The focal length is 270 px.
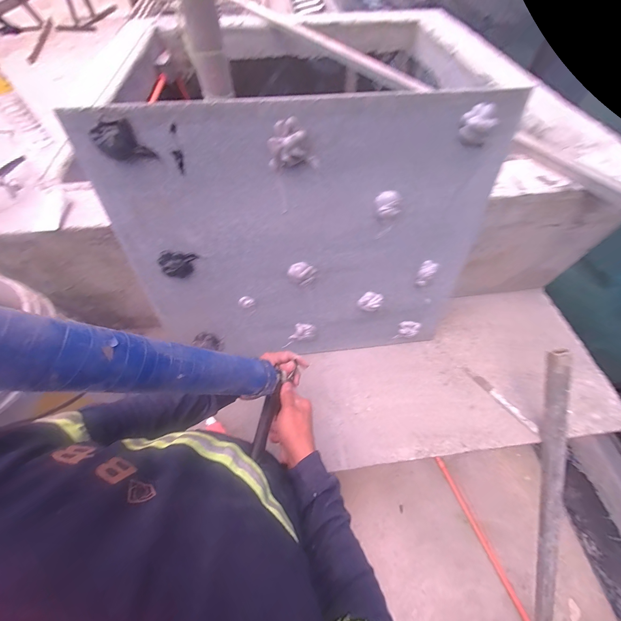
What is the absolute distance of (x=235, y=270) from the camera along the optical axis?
600 millimetres

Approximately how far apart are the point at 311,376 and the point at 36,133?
94.3cm

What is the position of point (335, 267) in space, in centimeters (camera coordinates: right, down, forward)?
(5.7, -9.9, 62.5)

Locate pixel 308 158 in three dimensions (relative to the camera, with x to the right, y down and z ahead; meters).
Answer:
(-0.004, -0.263, 0.468)

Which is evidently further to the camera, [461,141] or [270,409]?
[461,141]

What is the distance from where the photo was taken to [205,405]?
464 mm

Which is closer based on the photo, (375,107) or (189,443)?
(189,443)

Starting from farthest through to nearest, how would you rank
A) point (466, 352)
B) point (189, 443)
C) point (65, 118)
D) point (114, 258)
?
point (466, 352)
point (114, 258)
point (65, 118)
point (189, 443)

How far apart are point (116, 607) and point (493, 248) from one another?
2.908ft

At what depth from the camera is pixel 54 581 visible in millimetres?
143

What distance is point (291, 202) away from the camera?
515 millimetres

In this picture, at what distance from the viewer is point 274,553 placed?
22.0 centimetres

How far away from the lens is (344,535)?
0.35 metres

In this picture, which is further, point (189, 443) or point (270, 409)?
point (270, 409)

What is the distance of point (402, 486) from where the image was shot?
1.24 meters

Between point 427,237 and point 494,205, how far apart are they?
16.0cm

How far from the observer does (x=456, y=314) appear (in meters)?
0.89

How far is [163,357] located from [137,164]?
0.37 meters

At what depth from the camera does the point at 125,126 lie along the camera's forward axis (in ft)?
1.34

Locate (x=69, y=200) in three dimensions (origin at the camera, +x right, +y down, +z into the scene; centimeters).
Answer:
(-50.6, -23.1, 57.0)

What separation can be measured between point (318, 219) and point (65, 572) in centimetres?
53.5

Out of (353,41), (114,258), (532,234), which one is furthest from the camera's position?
(353,41)

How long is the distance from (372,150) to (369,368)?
549mm
